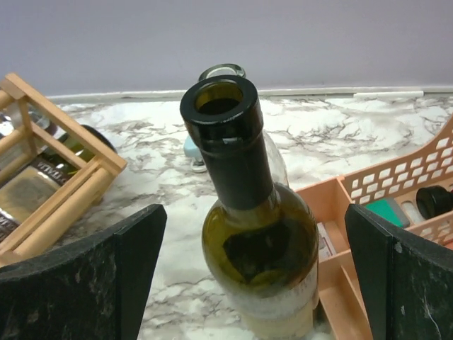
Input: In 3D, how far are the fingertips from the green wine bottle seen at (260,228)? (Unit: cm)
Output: 1.9
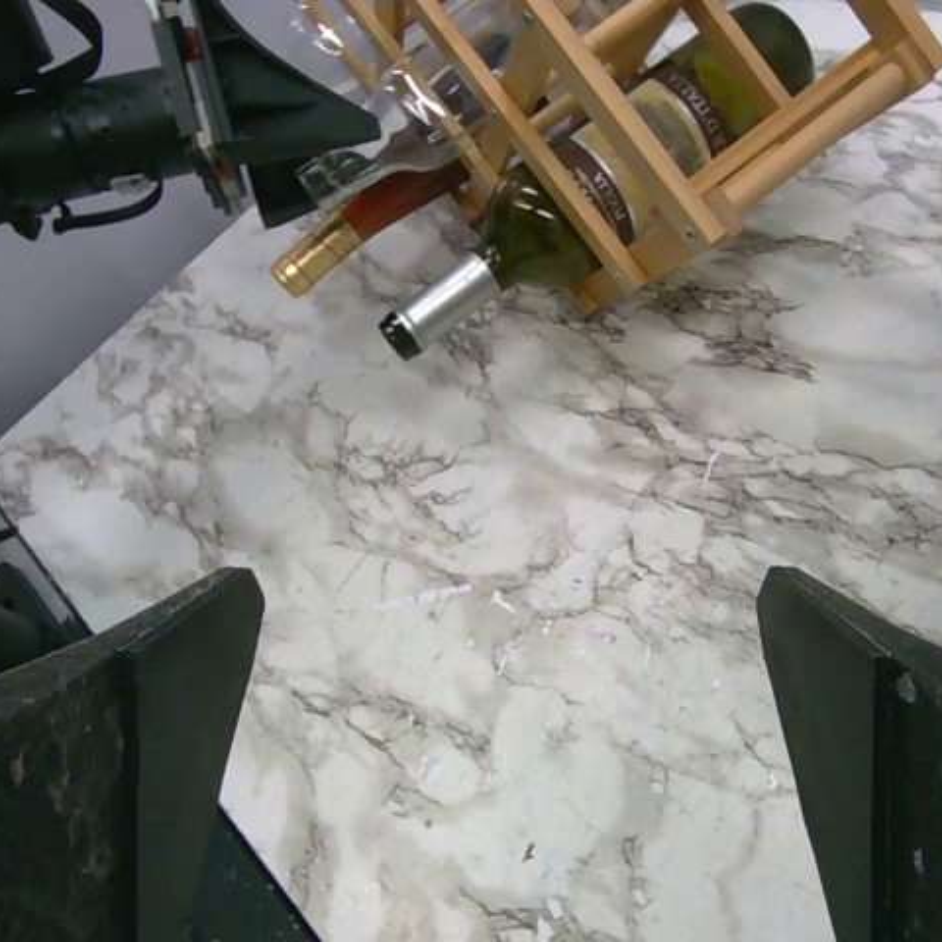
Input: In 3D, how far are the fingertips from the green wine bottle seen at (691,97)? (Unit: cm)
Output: 40.1
